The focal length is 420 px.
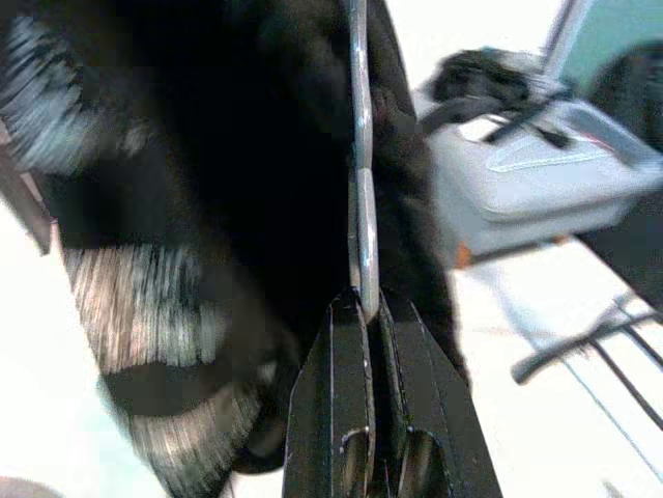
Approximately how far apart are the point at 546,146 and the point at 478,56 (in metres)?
0.262

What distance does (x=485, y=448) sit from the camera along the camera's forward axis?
0.063m

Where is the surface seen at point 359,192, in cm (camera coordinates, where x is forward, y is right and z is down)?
(9.7, 0.7, -1.1)

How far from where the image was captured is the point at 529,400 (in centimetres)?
88.4

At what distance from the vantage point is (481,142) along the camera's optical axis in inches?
36.50

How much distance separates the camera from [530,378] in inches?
35.91

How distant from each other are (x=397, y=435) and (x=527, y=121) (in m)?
1.059

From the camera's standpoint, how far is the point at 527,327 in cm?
98.6

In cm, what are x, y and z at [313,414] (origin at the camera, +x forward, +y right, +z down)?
(6.7, -0.3, 2.8)

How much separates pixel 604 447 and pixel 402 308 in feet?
3.283

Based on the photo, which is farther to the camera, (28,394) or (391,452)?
(28,394)

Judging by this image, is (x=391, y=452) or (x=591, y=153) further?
(x=591, y=153)

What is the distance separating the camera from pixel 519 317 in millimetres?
1001

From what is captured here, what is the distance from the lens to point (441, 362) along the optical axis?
0.076m

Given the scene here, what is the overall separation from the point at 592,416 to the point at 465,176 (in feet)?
1.852

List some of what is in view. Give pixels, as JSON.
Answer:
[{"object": "grey wire", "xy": [359, 208]}]

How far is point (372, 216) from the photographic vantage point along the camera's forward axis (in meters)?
0.096
